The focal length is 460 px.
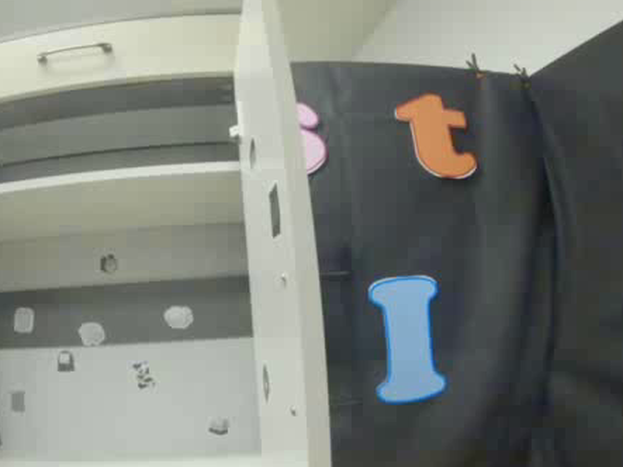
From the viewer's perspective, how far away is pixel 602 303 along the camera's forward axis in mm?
889

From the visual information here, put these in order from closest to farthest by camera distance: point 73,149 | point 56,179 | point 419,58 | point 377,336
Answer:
1. point 56,179
2. point 73,149
3. point 377,336
4. point 419,58

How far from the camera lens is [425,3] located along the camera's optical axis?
173.6 cm

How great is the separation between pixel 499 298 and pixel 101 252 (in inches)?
33.70

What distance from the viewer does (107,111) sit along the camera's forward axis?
2.087ft

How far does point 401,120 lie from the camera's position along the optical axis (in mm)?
1077

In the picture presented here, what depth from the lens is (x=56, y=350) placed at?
0.680 m

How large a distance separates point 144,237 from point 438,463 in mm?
844

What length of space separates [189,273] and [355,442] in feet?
1.765

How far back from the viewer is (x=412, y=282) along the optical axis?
963 millimetres

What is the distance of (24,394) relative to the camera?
2.101ft

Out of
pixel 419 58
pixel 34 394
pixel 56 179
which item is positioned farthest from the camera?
pixel 419 58

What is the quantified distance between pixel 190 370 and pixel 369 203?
1.832 ft

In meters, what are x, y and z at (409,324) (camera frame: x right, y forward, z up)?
(0.217, 0.938, -0.214)

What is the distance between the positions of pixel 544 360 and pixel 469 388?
248 millimetres

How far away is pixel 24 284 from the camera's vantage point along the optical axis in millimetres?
700

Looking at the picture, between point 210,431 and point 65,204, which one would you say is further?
point 210,431

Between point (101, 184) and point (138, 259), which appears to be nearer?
point (101, 184)

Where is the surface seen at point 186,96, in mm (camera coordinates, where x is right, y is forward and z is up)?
(-179, 638, 243)

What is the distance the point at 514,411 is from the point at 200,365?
76.1 centimetres

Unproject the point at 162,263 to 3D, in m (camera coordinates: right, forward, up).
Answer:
(-0.265, 0.769, -0.057)

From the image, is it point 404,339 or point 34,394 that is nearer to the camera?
point 34,394

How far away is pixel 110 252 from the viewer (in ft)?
2.476
